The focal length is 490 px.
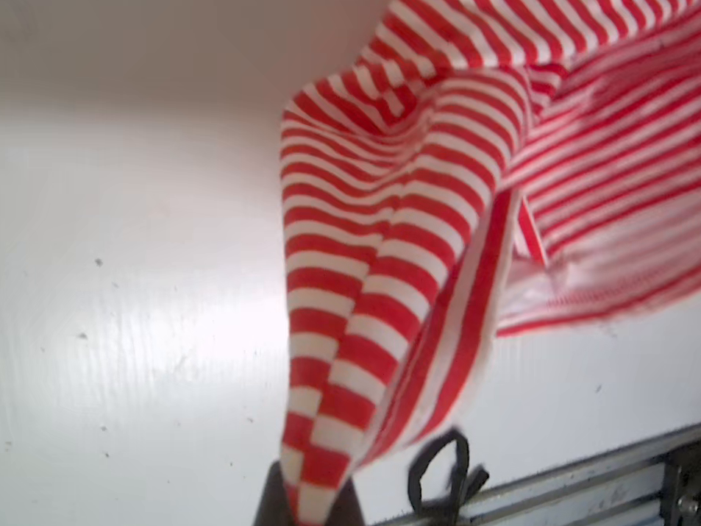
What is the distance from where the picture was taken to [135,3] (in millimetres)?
192

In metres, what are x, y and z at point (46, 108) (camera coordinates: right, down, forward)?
(-0.127, -0.060, 0.190)

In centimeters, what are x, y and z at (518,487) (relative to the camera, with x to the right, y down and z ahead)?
(11.0, 13.8, 35.9)

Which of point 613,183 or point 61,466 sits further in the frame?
point 613,183

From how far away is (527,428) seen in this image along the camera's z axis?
348 mm

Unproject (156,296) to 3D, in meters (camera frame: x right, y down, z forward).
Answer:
(-0.093, 0.014, 0.229)

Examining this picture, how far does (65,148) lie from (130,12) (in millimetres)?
61

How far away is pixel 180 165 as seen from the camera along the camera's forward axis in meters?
0.217

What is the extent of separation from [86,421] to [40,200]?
101 mm

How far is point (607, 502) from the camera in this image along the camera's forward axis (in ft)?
1.310

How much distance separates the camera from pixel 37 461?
8.98 inches

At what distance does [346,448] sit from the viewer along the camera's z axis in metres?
0.087

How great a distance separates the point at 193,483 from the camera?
26.4cm

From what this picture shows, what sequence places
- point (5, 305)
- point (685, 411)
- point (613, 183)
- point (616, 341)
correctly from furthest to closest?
point (685, 411)
point (616, 341)
point (613, 183)
point (5, 305)

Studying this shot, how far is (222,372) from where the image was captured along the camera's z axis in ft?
0.830

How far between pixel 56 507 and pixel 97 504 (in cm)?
1.8

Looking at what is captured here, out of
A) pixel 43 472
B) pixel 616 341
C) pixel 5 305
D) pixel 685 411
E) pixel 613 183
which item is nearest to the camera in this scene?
pixel 5 305

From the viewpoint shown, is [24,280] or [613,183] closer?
[24,280]

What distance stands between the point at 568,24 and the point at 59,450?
290 millimetres

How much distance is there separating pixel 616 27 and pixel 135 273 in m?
0.235

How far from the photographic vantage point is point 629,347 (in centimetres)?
37.0

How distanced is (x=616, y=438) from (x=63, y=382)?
1.208ft

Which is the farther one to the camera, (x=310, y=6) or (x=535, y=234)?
(x=535, y=234)
